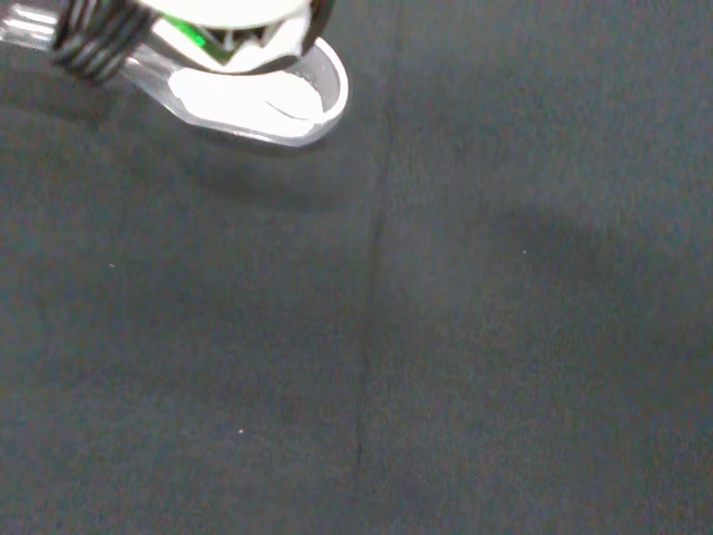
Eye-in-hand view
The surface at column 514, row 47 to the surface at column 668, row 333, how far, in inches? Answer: 4.5 inches
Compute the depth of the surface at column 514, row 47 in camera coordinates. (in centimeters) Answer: 24.7 centimeters
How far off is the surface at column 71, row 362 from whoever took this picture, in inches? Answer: 7.1 inches
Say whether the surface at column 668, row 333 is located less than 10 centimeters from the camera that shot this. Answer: no
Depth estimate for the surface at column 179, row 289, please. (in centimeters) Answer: 19.3 centimeters
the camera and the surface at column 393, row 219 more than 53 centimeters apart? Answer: no
